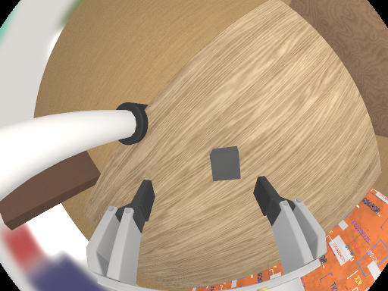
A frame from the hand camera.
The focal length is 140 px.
Query: Find the depth of the cube at column 225, row 163. A rough figure will do.
Result: around 21 cm
Query: the spot at column 308, row 48 further than 11 cm from cam
Result: yes
Query: Compute the depth of the spot at column 114, row 77 in camera coordinates. A rough figure will do.
Result: around 130 cm
